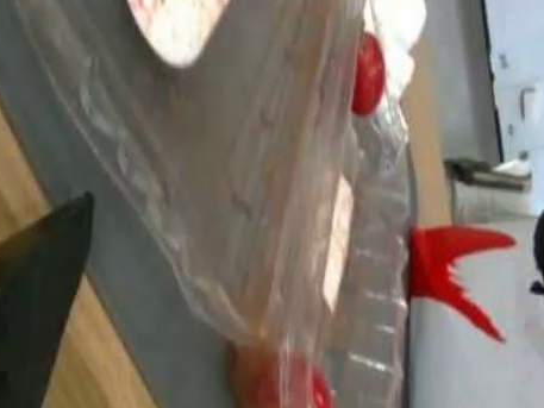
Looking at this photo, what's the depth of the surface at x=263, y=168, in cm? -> 18.9cm
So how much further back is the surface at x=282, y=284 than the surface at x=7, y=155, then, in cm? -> 5.6cm
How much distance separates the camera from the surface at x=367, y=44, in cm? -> 28.7cm
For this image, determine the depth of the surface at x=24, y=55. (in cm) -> 11.3cm
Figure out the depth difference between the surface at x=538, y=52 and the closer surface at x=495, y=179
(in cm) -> 55.4cm
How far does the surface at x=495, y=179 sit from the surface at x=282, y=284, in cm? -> 242.8cm
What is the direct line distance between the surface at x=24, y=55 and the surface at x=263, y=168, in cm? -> 9.0cm
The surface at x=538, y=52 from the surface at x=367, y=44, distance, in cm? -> 302.0cm
